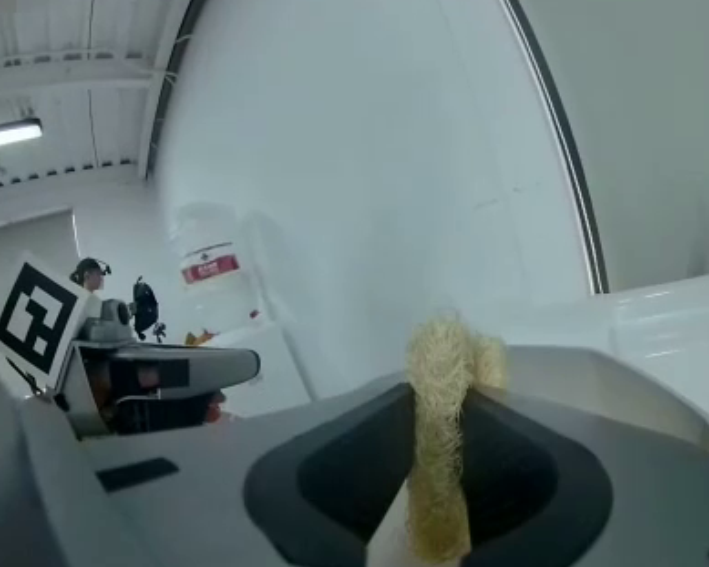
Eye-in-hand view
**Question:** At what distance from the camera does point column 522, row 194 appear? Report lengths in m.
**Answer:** 0.355 m

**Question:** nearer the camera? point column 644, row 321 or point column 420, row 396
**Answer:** point column 420, row 396

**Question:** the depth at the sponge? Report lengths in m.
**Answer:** 0.094 m

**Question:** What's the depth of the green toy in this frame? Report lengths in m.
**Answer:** I can't answer that: there isn't a green toy in the photo.

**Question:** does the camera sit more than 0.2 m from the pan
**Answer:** No pan in view, so I can't say.

